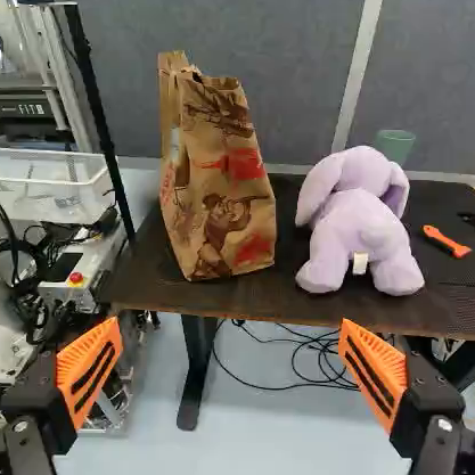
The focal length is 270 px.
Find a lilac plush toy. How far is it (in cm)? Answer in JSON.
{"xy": [360, 222], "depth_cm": 45.4}
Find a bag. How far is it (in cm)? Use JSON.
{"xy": [216, 196], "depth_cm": 41.7}
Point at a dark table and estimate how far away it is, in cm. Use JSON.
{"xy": [312, 308], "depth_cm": 49.4}
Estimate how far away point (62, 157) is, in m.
0.79
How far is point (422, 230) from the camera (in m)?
0.68
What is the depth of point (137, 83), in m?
0.83
